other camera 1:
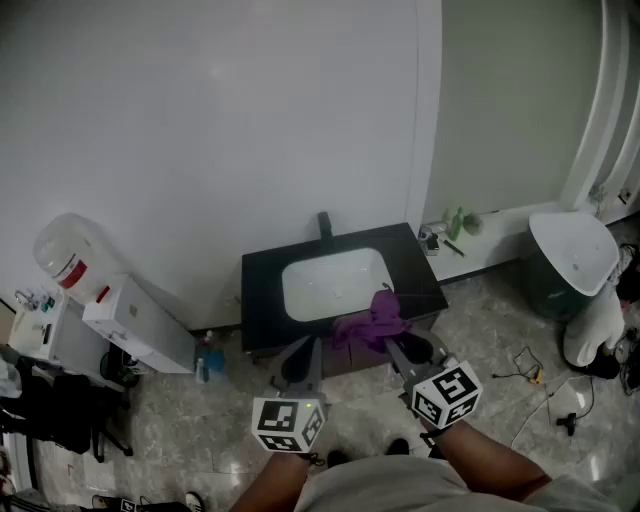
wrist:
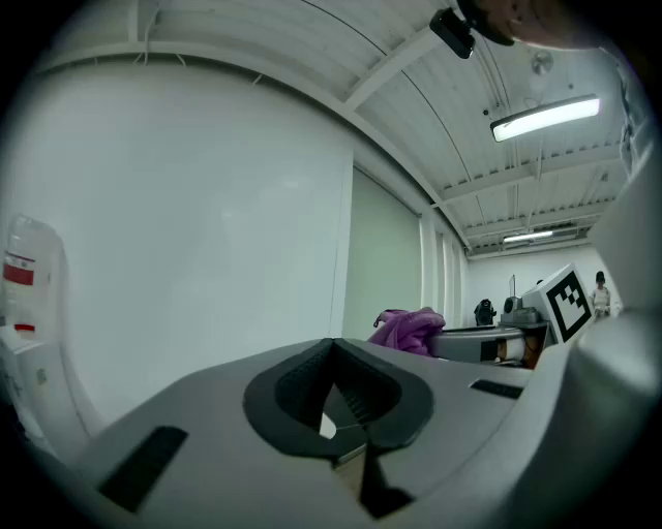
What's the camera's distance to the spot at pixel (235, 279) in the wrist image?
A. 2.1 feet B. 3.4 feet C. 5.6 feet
A
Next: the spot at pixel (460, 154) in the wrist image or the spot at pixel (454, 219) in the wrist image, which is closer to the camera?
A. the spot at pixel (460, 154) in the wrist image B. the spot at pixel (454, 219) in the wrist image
A
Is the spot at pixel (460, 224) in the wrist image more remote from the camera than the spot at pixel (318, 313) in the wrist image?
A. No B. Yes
B
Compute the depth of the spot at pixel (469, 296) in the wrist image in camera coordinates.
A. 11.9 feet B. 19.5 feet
A
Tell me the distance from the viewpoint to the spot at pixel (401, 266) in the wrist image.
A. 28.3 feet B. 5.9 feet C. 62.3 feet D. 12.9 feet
B
